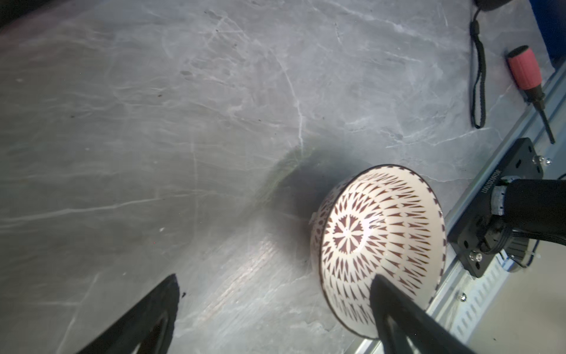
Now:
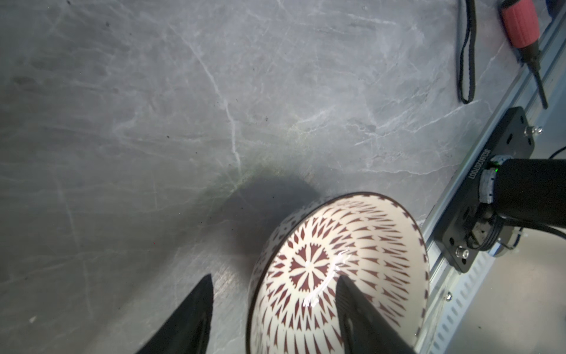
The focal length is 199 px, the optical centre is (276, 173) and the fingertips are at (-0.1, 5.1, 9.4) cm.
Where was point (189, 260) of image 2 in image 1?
[262, 211]
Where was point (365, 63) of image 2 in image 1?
[397, 87]
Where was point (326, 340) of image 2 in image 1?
[360, 292]
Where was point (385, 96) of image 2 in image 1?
[411, 114]
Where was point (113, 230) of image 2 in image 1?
[218, 178]
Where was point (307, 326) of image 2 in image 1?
[345, 279]
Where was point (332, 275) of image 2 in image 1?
[364, 244]
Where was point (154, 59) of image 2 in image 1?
[258, 69]
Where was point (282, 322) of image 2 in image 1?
[327, 268]
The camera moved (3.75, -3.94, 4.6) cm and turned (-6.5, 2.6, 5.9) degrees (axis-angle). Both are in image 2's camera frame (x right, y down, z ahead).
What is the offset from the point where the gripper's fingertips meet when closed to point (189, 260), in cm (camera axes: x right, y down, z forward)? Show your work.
In image 1: (262, 211)
Lens distortion: small
Without the rotation = (262, 211) rotated by (6.5, -2.6, -5.9) degrees = (256, 190)
Disparity in y = 190 − 260 = -70 px
Pixels from centre = 190 − 173 = 17 px
Depth = (focal length × move down − pixels from centre × move ahead) / disparity = (199 × (-3.94) − 17 × 4.6) / (-70) = (-784.06 − 78.2) / (-70) = -862.26 / (-70) = 12.3 cm
Right of the camera ≈ -5.3 cm
Down from the camera ≈ 5.0 cm
Offset = (right, down, depth) − fingertips = (-5.3, 5.0, 12.3) − (-0.1, 5.1, 9.4) = (-5.2, -0.1, 2.9) cm
Is that point where the fingertips would close? no
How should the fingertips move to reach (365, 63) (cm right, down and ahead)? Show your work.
In image 1: (397, 87)
Lens distortion: small
Without the rotation = (397, 87) rotated by (6.5, -2.6, -5.9) degrees = (381, 49)
Disparity in x = 381 − 365 = 16 px
Pixels from centre = 381 − 276 = 105 px
Depth = (focal length × move right − pixels from centre × move ahead) / disparity = (199 × 3.75 − 105 × 4.6) / 16 = (746.25 − 483) / 16 = 263.25 / 16 = 16.5 cm
Right of the camera ≈ 7.5 cm
Down from the camera ≈ -8.6 cm
Offset = (right, down, depth) − fingertips = (7.5, -8.6, 16.5) − (-0.1, 5.1, 9.4) = (7.6, -13.7, 7.1) cm
Is that point where the fingertips would close? no
